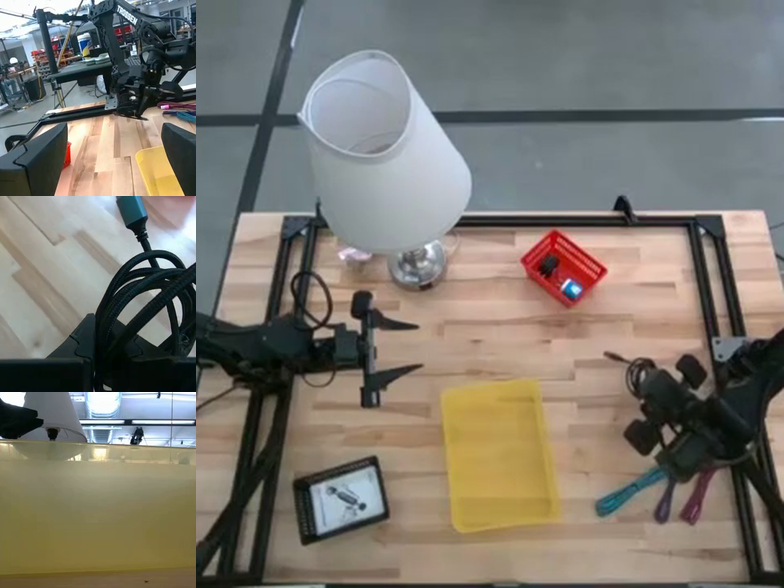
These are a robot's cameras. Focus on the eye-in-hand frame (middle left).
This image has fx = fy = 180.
Operator: depth from camera for the teal-tipped plug near (x=130, y=209)
Use cm.
Robot: ~10.1cm
Operator: So how far is the teal-tipped plug near (x=130, y=209) from point (x=114, y=226) (cm)?
Robot: ~12.9cm
Operator: So how much further back is point (x=114, y=226) than point (x=49, y=350), then (cm)?
Robot: ~6.6cm
Operator: what depth is point (x=114, y=349) at
Use cm.
Robot: ~7.5cm
Operator: What distance is point (x=86, y=218) from the camera at (cm)?
Robot: ~22.3cm
Operator: How much distance separates the camera from point (x=165, y=230) (cm)?
Robot: ~23.5cm
Operator: I'm trying to tell which is farther from the camera, point (x=121, y=337) or point (x=161, y=365).
Robot: point (x=121, y=337)
